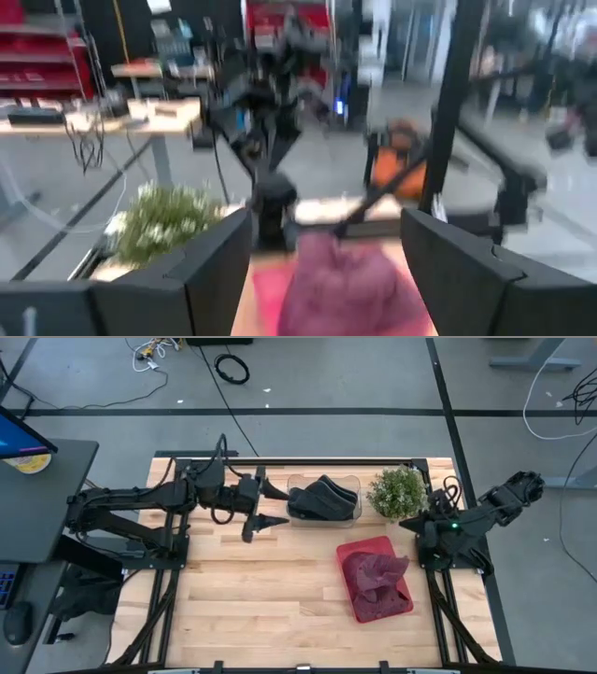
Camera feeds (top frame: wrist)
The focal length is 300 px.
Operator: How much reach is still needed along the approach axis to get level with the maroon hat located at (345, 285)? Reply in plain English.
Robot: The axial distance from the jaws to the maroon hat located at (345, 285) is 0.235 metres.
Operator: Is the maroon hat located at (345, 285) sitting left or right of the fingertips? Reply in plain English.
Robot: With the gripper as reference, the maroon hat located at (345, 285) sits to the right.
